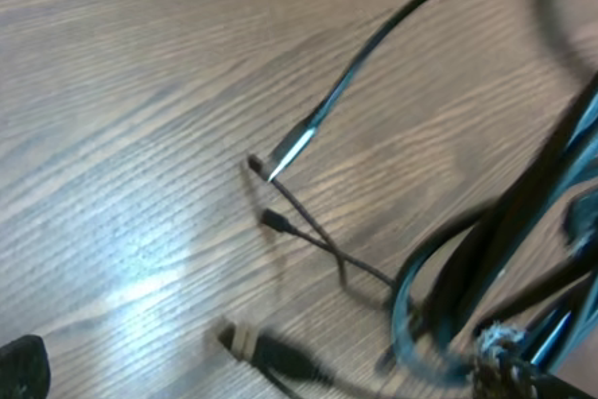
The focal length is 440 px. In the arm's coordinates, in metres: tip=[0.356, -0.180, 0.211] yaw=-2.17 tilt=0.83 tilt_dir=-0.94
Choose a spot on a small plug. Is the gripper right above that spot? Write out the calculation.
Small plug: at (256, 348)
Where the gripper would land: (153, 351)
Offset right in the picture: about 0.072 m
Offset up in the picture: about 0.003 m
Picture right, in the arm's axes = (cos(yaw), sin(yaw)) = (cos(-2.17), sin(-2.17)) = (-0.564, -0.826)
Picture up, in the arm's axes = (-sin(yaw), cos(yaw)) = (0.826, -0.564)
Move = offset right * picture right + offset up * picture up = 0.072 * (-0.564, -0.826) + 0.003 * (0.826, -0.564) = (-0.038, -0.061) m
Goal = tip + move = (0.356, -0.180) + (-0.038, -0.061) = (0.318, -0.241) m
Distance to move = sqrt((-0.038)^2 + (-0.061)^2) = 0.072 m
Lined up (within 0.02 m)? 0.072 >= 0.02, so no
